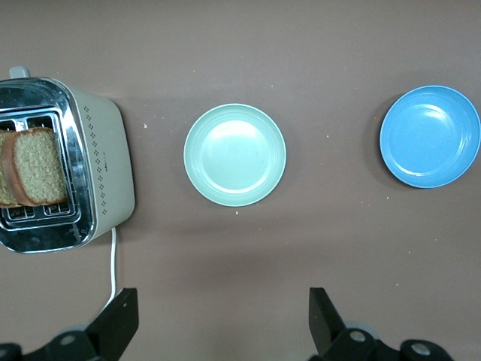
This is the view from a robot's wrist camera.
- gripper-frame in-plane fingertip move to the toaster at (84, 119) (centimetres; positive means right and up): [-22.3, 13.2]
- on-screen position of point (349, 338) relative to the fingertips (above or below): below
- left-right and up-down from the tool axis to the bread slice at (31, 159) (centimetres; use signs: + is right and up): [-27.3, 7.4]
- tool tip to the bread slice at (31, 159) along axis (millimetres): 228
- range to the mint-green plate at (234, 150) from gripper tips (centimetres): 43.7
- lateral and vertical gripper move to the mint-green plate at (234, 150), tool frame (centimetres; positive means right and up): [-0.7, 9.2]
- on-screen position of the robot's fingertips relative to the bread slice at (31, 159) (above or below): below
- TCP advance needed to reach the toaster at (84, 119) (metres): 0.274
